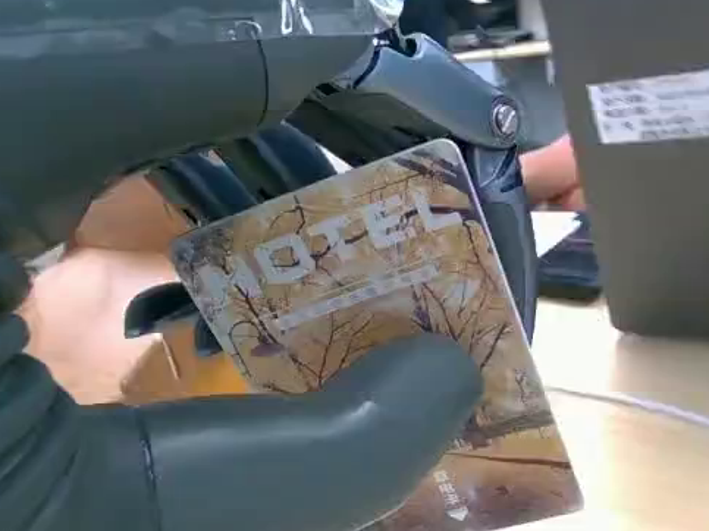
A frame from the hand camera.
Depth-wise, of the spot at column 549, row 358 and the spot at column 477, row 16, the nearer is the spot at column 549, row 358.
Going straight from the spot at column 690, row 524 to the spot at column 612, row 116 covers 17 cm.
The picture puts the spot at column 540, row 123 at a depth of 262 cm.
The camera sees the spot at column 482, row 34 at a depth of 287 cm.
The spot at column 614, row 445 is at a depth of 26 cm.
From the viewpoint, the spot at column 612, row 116 is farther than the spot at column 690, row 524 by approximately 4 cm.
